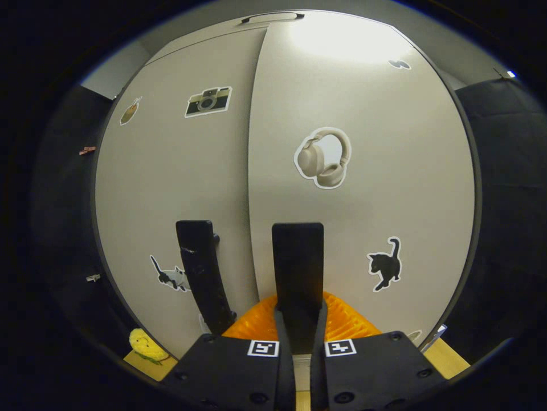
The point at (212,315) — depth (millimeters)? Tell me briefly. Its depth is about 125 millimeters.
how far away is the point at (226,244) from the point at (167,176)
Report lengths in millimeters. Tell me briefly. Roughly 95 millimeters in a straight line.
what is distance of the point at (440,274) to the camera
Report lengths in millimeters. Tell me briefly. Depth: 121 millimeters.
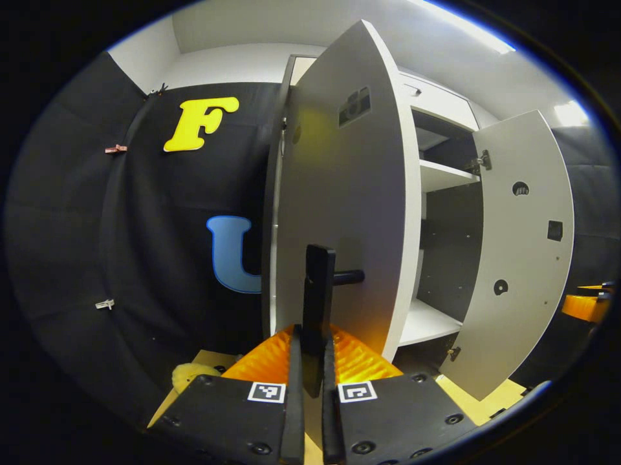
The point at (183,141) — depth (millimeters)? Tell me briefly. Its depth is about 621 millimeters.
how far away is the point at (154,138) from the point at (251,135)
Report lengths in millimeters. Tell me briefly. Roughly 427 millimeters in a straight line.
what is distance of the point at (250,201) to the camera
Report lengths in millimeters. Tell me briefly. Depth: 682 millimeters.
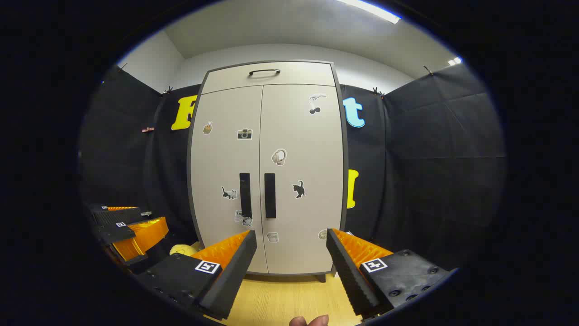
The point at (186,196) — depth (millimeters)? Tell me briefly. Its depth is about 778 millimeters.
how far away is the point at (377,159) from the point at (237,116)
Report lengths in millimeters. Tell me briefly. Roughly 967 millimeters in a straight line.
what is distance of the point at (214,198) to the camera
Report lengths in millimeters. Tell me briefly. Depth: 428 millimeters.
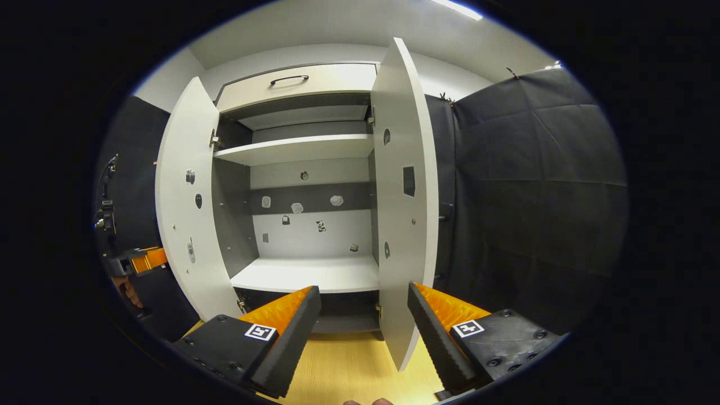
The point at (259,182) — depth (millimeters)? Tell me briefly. Its depth is about 550 millimeters.
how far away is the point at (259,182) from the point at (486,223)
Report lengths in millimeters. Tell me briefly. Roughly 932 millimeters in a straight line.
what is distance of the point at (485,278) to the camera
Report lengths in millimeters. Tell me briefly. Depth: 633 millimeters.
